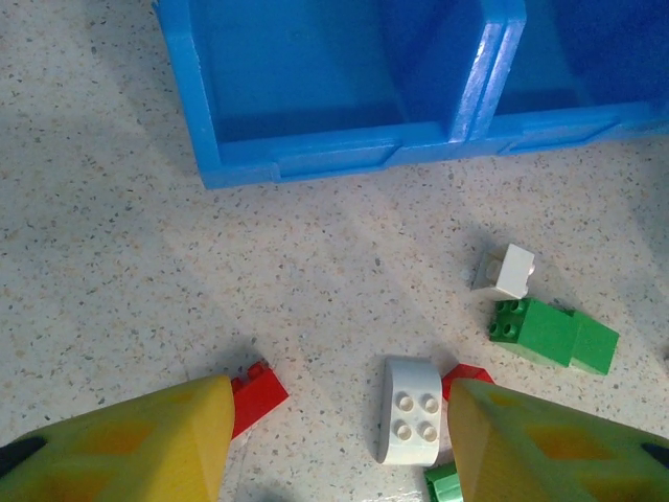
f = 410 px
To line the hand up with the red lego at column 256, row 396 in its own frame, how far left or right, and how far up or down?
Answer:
Move the gripper 4 centimetres to the left and 10 centimetres down.
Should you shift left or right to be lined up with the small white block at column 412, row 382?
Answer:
The small white block at column 412, row 382? right.
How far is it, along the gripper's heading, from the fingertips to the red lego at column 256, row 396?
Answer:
About 9 centimetres along the axis.
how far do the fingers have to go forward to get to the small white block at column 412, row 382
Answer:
Estimated 12 centimetres.
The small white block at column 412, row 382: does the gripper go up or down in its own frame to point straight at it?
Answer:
It's down.
